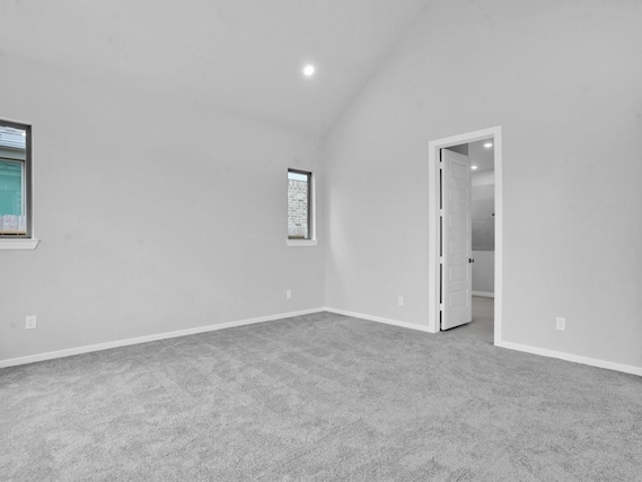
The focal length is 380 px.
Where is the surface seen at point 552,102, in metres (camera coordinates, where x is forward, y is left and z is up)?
(3.60, -2.27, 1.36)

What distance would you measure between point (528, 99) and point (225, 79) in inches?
134

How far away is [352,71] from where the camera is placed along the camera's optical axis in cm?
519

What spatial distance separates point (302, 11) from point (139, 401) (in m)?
4.12

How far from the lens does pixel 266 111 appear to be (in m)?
5.22

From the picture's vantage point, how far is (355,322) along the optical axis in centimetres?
523

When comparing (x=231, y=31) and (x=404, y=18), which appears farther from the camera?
(x=404, y=18)

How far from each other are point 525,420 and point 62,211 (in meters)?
4.35

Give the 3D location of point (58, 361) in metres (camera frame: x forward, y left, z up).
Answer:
(3.65, 2.48, -1.14)

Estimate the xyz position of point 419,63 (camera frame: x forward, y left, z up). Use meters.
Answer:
(4.79, -1.27, 2.28)

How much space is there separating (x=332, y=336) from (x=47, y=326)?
9.44ft

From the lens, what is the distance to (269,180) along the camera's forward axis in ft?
17.9

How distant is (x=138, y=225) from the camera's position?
428cm

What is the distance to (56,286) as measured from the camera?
12.4 ft

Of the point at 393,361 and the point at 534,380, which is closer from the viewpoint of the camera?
the point at 534,380

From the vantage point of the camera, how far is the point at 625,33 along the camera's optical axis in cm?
317

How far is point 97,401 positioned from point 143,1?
341 centimetres

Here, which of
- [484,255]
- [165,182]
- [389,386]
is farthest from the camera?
[484,255]

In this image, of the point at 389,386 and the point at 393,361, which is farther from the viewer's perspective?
the point at 393,361

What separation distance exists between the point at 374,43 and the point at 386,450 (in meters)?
4.75

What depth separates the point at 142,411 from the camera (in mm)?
2561

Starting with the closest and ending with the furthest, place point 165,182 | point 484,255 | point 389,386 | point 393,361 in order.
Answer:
point 389,386 → point 393,361 → point 165,182 → point 484,255

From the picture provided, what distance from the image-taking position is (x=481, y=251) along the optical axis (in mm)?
8113
